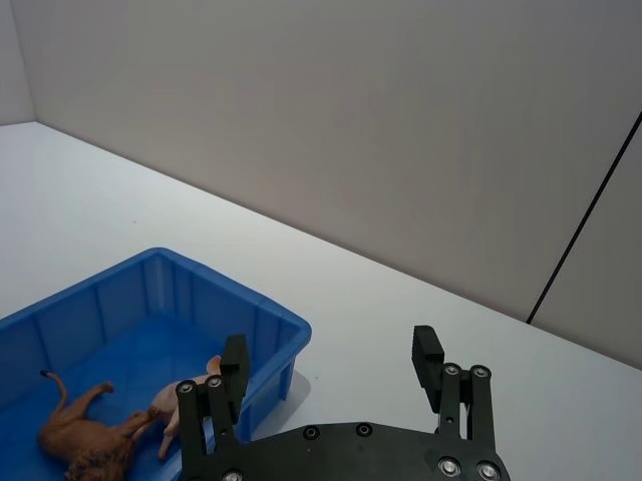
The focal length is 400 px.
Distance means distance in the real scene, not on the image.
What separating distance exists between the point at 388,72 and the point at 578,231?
261mm

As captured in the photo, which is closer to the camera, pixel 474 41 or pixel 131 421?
pixel 131 421

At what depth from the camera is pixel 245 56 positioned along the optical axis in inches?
20.28

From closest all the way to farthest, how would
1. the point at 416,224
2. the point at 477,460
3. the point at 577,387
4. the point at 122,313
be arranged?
the point at 477,460, the point at 122,313, the point at 577,387, the point at 416,224

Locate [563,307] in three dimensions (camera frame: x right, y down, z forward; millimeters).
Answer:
(272, 74, 437)

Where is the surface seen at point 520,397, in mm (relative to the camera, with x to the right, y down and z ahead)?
(186, 145, 363)

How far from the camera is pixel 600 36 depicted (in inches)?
13.23

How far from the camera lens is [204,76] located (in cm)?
56.0

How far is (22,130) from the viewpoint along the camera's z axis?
2.461 feet

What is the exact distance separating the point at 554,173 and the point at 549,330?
0.184m

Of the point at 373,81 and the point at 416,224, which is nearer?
the point at 373,81

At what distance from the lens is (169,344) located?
1.158 feet

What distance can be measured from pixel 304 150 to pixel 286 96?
7.2cm

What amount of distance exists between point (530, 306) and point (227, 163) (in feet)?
1.491

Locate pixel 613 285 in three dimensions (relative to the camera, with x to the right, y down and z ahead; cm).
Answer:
(30.3, 4.6, 40.3)

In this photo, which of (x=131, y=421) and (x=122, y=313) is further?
(x=122, y=313)

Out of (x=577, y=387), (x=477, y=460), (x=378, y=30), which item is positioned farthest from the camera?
(x=378, y=30)

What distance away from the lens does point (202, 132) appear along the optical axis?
60.3 cm

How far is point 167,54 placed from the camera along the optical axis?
57.8 centimetres

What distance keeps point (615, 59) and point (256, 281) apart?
0.404m

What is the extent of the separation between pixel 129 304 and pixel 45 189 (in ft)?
1.146

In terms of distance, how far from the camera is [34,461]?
0.255 metres

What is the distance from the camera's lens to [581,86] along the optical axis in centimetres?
35.5
